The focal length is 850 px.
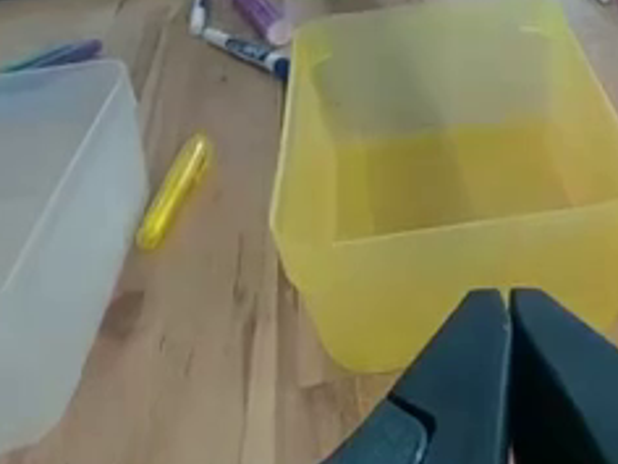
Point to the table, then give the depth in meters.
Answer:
(208, 334), 0.350 meters

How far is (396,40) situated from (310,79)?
0.156 feet

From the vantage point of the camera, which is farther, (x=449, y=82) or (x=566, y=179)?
(x=449, y=82)

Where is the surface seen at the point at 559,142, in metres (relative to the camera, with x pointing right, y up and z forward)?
(0.121, 0.043, 0.397)

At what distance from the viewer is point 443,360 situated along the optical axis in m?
0.082

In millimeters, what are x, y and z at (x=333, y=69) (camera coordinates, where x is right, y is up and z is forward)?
(14, 81, 423)

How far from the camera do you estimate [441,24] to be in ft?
1.339

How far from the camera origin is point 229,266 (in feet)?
1.254

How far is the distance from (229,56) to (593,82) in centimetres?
29.9

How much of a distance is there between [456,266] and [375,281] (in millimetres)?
27

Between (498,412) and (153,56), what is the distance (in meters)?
0.545

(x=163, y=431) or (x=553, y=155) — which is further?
(x=553, y=155)

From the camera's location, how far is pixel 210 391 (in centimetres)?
32.4

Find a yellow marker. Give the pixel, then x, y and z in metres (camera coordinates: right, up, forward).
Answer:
(176,195), at (-0.062, 0.018, 0.425)

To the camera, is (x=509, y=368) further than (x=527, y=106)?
No

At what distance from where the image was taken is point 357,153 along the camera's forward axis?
0.434 meters

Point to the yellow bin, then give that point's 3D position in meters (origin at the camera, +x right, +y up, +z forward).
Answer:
(456, 176), at (0.072, 0.027, 0.403)

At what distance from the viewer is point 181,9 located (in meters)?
0.654

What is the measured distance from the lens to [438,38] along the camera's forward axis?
0.413m

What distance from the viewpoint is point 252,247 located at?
39.0 cm
